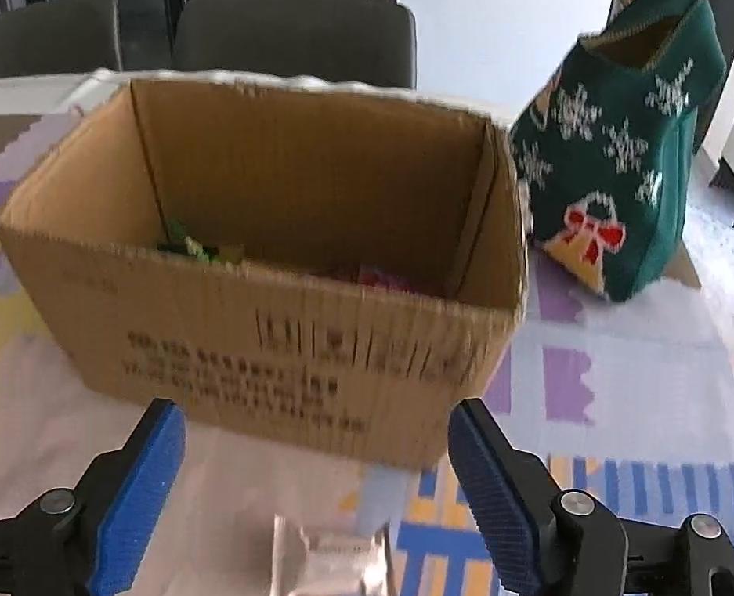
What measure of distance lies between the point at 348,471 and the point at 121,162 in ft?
0.781

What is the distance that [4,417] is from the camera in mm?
253

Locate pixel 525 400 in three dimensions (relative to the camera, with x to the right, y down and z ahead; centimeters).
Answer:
(10.6, 6.8, 30.5)

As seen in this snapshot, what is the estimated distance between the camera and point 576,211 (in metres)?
0.332

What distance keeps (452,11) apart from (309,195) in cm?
114.1

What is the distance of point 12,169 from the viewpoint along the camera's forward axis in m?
0.443

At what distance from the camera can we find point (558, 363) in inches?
12.84

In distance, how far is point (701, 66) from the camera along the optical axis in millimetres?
255

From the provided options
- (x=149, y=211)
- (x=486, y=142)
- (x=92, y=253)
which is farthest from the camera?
(x=149, y=211)

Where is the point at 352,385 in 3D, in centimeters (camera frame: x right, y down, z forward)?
(-0.6, 3.7, 20.0)

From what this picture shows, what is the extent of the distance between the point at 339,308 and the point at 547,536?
10.6 cm

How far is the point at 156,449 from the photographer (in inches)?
3.65

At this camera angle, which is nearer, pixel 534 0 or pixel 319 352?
pixel 319 352

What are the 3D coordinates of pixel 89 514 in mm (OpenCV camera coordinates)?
(-47, 39, 68)

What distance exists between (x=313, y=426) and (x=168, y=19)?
5.363 ft

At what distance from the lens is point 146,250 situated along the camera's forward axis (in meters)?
0.329

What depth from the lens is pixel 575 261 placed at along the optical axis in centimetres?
35.3

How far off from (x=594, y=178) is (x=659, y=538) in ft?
0.972

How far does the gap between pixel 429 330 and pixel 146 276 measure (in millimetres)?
105

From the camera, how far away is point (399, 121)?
258mm

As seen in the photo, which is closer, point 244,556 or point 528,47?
point 244,556

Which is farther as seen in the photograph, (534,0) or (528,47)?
(528,47)

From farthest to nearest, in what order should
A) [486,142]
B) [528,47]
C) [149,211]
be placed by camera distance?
[528,47] > [149,211] > [486,142]
